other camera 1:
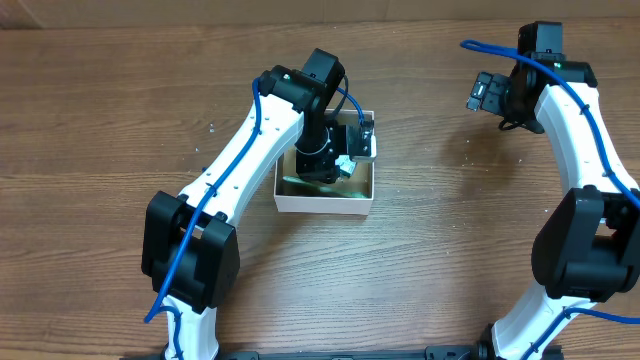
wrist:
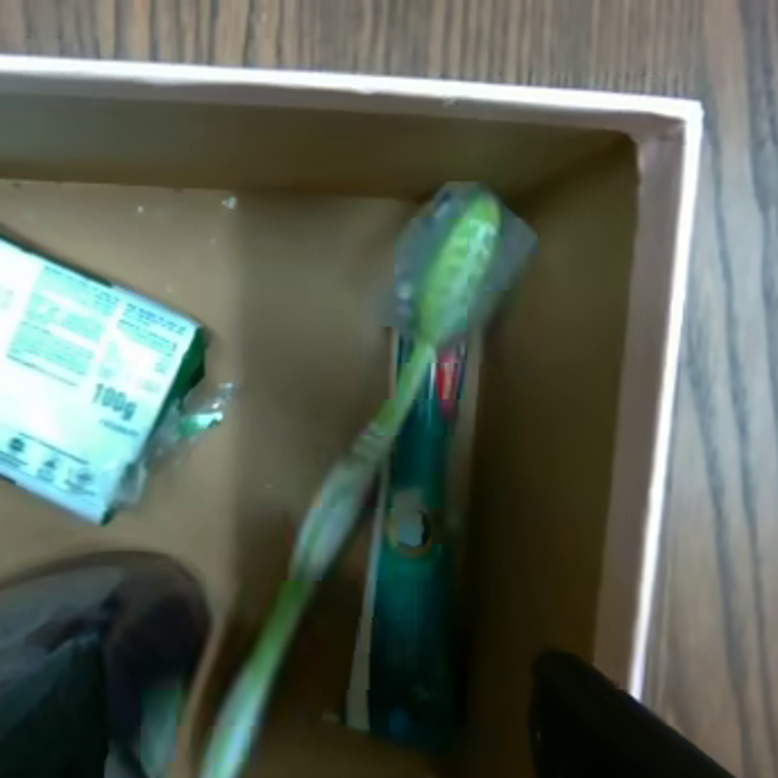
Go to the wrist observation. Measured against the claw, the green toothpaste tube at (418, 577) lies right.
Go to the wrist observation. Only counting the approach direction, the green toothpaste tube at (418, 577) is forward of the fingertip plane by eighty-eight millimetres.
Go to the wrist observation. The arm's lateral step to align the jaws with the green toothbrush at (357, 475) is nine millimetres to the right.
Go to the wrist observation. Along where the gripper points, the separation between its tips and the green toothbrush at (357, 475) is one hundred four millimetres.
